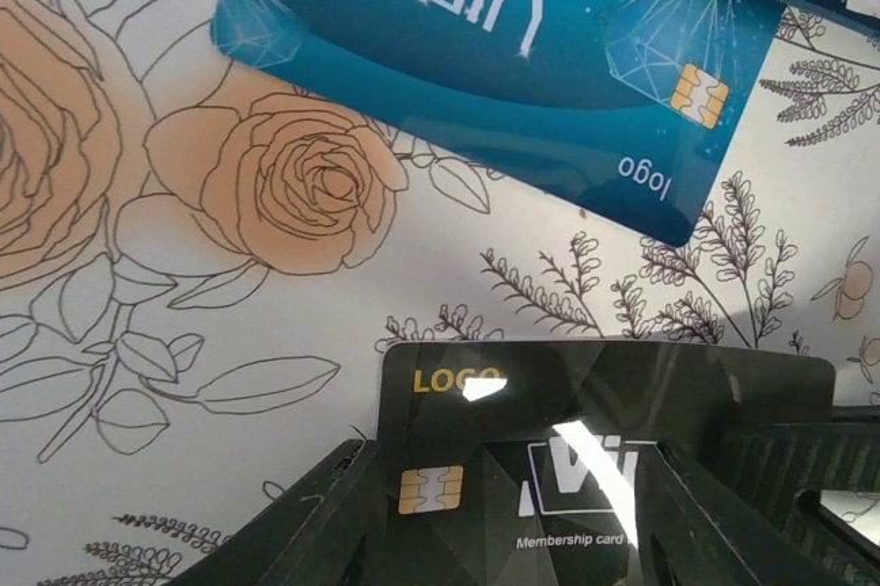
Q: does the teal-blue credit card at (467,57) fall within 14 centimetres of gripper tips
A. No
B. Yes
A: B. Yes
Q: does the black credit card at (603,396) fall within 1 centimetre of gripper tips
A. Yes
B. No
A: B. No
